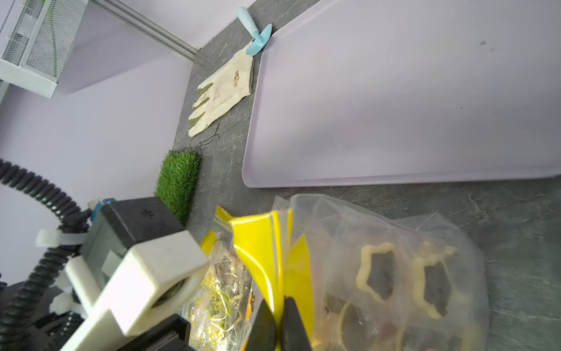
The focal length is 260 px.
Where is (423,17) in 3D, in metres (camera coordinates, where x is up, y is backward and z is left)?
(0.156, -0.270, -0.151)

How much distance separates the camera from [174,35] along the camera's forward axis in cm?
78.4

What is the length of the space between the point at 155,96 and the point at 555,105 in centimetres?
83.9

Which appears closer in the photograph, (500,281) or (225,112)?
(500,281)

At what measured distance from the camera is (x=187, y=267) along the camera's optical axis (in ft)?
0.304

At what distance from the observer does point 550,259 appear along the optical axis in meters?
0.171

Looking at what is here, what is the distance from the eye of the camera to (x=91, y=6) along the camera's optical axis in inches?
26.35

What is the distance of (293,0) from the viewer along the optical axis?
1.520 feet

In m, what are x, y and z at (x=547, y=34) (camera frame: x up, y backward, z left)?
(0.099, -0.195, -0.201)

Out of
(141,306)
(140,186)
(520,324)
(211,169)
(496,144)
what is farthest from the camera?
(140,186)

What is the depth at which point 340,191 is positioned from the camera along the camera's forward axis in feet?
0.969

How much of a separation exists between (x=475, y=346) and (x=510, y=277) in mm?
51

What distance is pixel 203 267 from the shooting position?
3.88 inches

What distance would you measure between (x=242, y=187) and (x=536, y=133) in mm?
357

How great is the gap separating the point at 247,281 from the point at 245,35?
0.490 m

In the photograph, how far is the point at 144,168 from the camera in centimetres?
73.4

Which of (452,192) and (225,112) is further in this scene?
(225,112)

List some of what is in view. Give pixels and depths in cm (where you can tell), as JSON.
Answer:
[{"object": "facing lip", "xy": [263, 255], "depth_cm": 8.8}, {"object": "ziploc bag", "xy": [406, 231]}]
